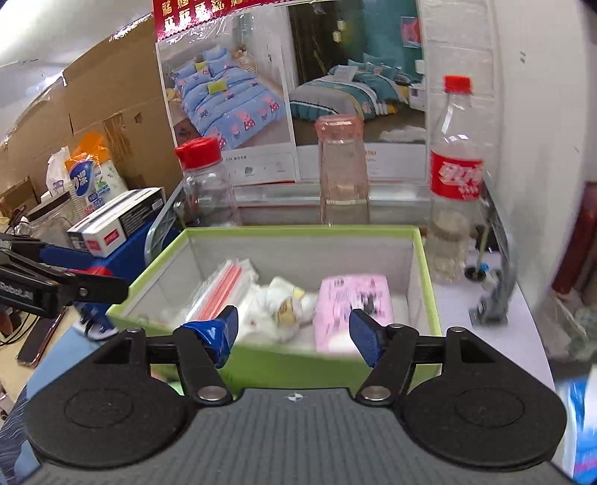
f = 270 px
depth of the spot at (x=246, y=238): 0.322 m
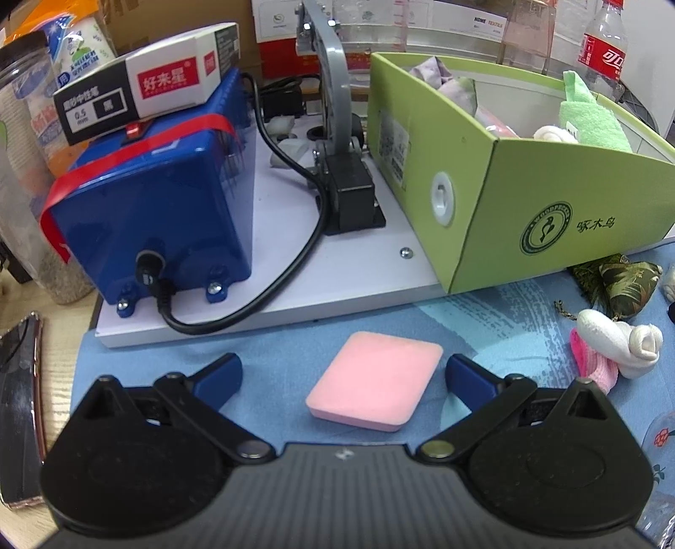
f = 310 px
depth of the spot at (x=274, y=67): 0.314 m
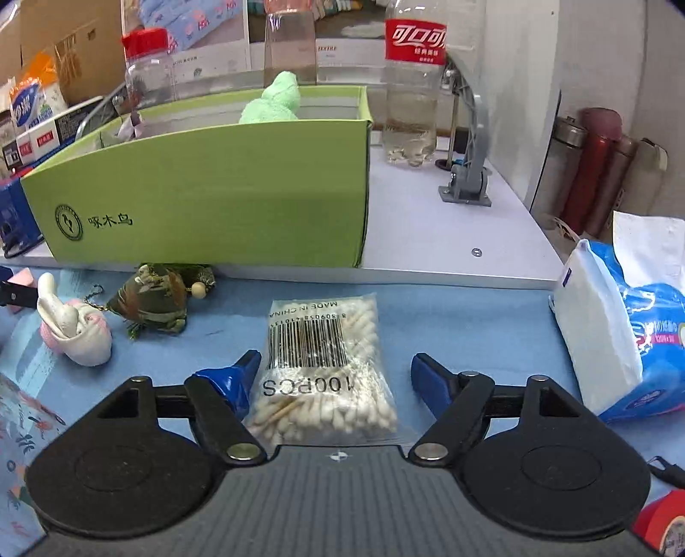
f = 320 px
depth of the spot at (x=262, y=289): 0.205 m
